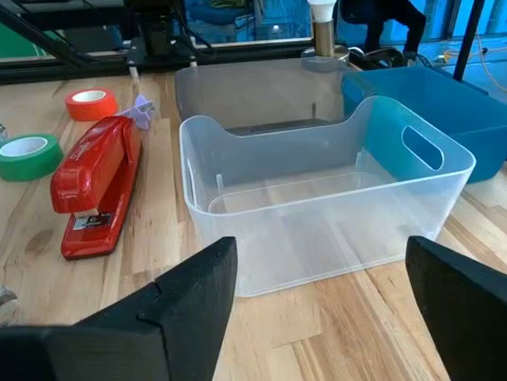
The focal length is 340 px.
Operator: how far is the stapler near (94, 176) in front of gripper along the direction its pointing
I need it in centimeters. Roughly is fine.
Robot: approximately 16 centimeters
Operator: Is the green tape roll at a distance of less than 70 centimeters from the tips of the gripper fingers? Yes or no?
Robot: yes
Operator: Is the stapler near (94, 176) further left than the gripper is? Yes or no?
Robot: yes
